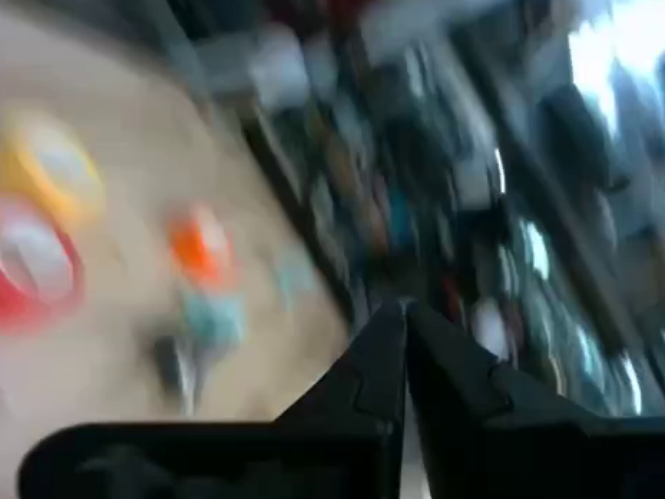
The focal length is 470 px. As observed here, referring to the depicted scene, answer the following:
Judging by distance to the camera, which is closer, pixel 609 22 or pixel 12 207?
pixel 12 207

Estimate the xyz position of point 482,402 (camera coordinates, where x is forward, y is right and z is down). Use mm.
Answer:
(61, 20, 20)

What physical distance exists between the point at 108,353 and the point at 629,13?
1903mm

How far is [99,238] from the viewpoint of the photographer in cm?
35.0

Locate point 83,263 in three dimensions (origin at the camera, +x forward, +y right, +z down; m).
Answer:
(0.324, -0.165, 0.009)

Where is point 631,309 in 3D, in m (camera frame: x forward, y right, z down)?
(1.647, 1.114, 0.222)

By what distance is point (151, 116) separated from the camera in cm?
52.4

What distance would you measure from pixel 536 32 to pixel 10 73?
1715 mm

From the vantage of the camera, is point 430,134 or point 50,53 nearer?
point 50,53

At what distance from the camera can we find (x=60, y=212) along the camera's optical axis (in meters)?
0.292

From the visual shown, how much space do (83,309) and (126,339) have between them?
36 millimetres

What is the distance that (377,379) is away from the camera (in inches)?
2.69

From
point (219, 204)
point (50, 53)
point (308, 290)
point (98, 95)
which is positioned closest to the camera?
point (50, 53)

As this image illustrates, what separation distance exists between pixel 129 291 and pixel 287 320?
27.3cm

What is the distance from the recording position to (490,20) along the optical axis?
1.629 m

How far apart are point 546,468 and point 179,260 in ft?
1.401

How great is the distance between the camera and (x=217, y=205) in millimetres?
575

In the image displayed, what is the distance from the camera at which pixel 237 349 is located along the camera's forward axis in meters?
0.455

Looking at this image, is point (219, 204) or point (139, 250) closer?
point (139, 250)

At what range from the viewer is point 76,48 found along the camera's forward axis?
0.447m

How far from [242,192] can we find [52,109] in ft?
1.053

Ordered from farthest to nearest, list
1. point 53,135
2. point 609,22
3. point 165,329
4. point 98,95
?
point 609,22 → point 98,95 → point 165,329 → point 53,135

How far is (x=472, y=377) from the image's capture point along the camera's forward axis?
0.222ft
